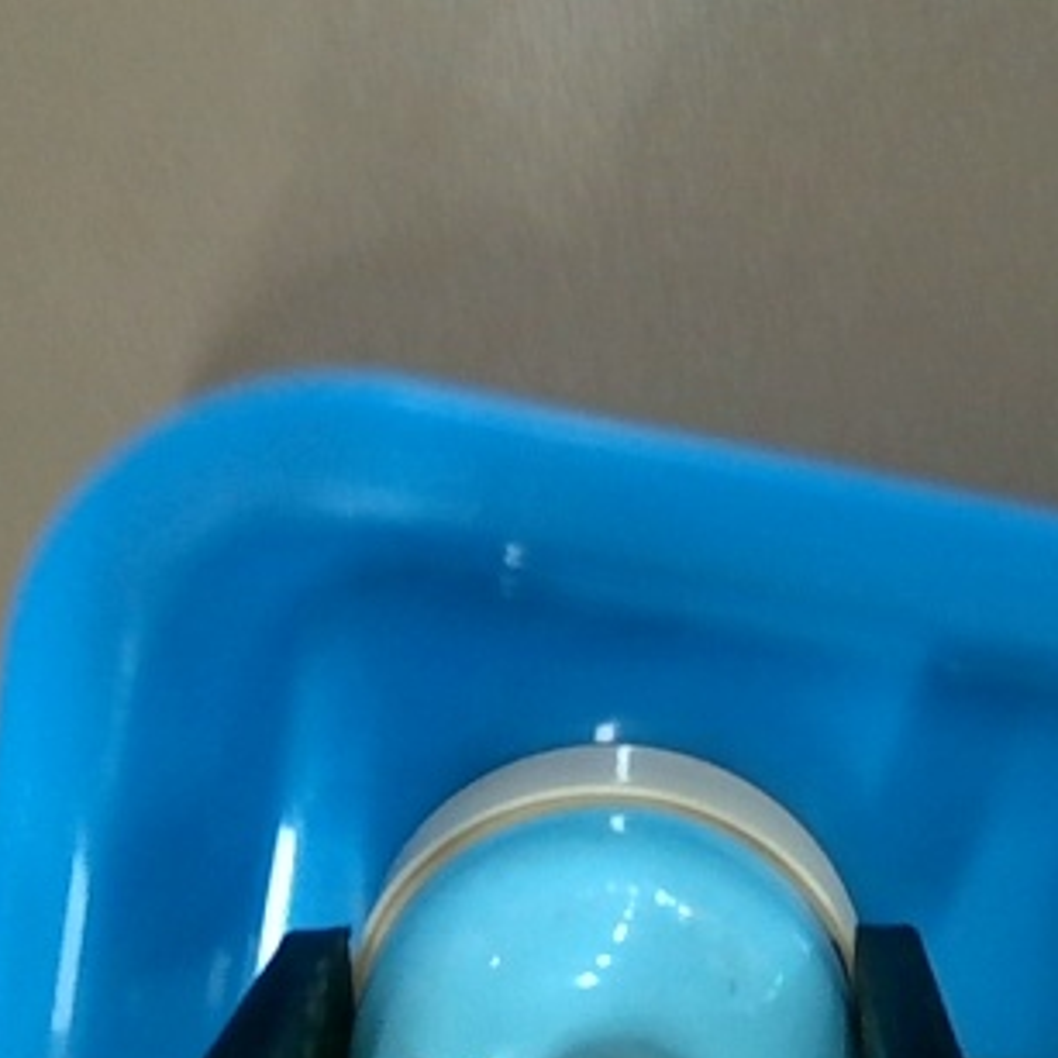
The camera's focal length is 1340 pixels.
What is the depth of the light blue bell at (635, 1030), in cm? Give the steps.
Physical size ≈ 5.3 cm
Edge pixels: (356, 1030), (852, 1030)
Size in pixels = 852 - 356 = 496 px
Depth = focal length * physical size / size in pixels = 1340 * 5.3 / 496 = 14.3 cm
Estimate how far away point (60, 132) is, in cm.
15.9
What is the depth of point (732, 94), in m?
0.158
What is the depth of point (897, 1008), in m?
0.134
